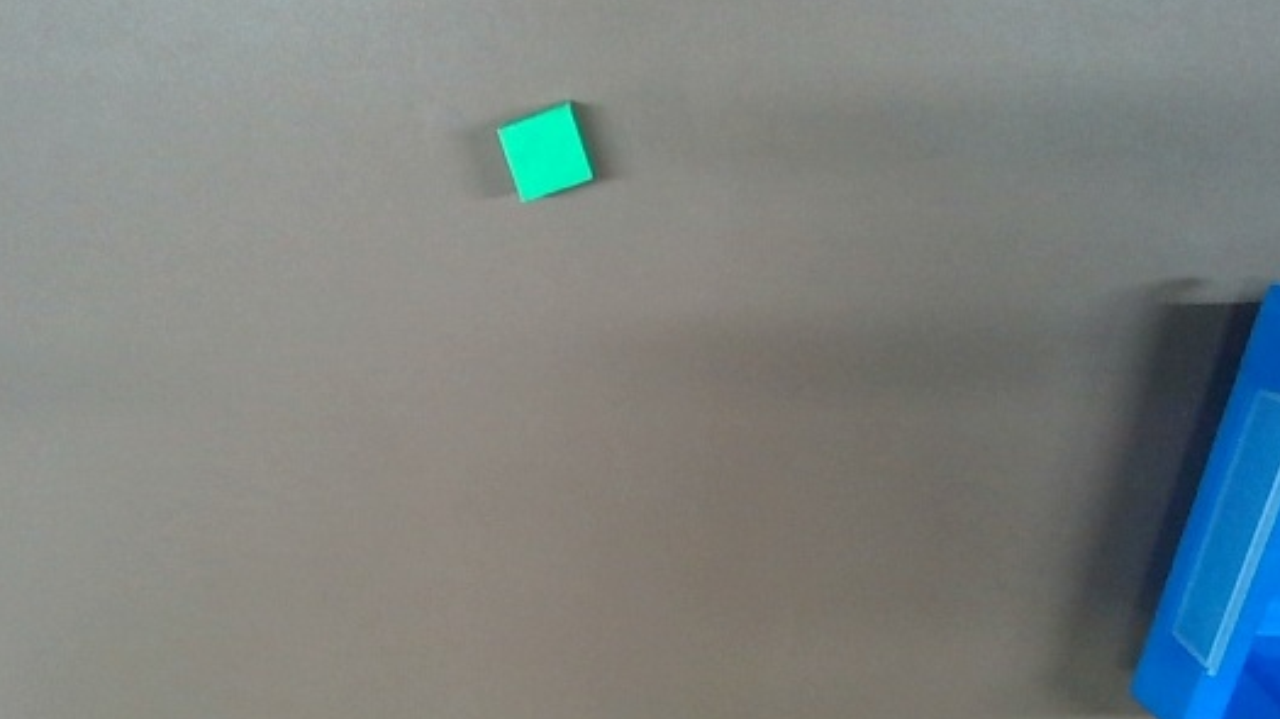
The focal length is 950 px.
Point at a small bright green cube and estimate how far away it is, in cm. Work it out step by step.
Location: (544, 147)
Opposite edges: (533, 115), (559, 191)
Size in the image = √((559 - 533)² + (191 - 115)²) = 80 px
Actual size ≈ 3.5 cm
Distance from the camera = focal length · actual size / size in the image = 950 · 3.5 / 80 = 41.6 cm
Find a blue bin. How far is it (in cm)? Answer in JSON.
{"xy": [1242, 656], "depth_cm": 49.1}
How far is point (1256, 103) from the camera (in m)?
0.443
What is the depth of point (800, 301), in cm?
48.9
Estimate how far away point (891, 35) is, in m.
0.435
